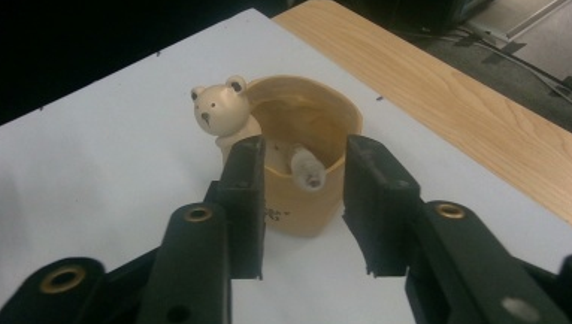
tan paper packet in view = N
the point at <487, 203> distance from lens = 22.6cm
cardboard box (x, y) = not in the image
the point at <386, 242> distance from viewpoint = 8.1cm
